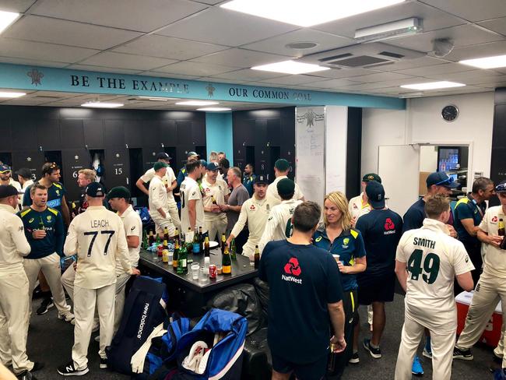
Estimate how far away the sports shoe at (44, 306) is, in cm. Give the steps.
Opposite edges: (36, 313), (52, 299)
Real size across the line of sight: about 25.9 cm
Size in pixels = sqrt((52 - 36)^2 + (313 - 299)^2) = 21 px
Focal length: about 380 px
Depth = focal length * real size / size in pixels = 380 * 25.9 / 21 = 468.7 cm
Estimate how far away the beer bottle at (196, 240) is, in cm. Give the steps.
Opposite edges: (196, 229), (196, 254)
Real size across the line of sight: about 25.4 cm
Size in pixels = 254 - 229 = 25 px
Depth = focal length * real size / size in pixels = 380 * 25.4 / 25 = 386.1 cm
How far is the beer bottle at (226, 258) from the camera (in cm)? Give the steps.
Opposite edges: (226, 246), (226, 274)
Real size across the line of sight: about 25.3 cm
Size in pixels = 274 - 246 = 28 px
Depth = focal length * real size / size in pixels = 380 * 25.3 / 28 = 343.4 cm
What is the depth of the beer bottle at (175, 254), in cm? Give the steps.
Opposite edges: (177, 237), (174, 270)
Real size across the line of sight: about 32.6 cm
Size in pixels = sqrt((177 - 174)^2 + (270 - 237)^2) = 33 px
Depth = focal length * real size / size in pixels = 380 * 32.6 / 33 = 375.4 cm
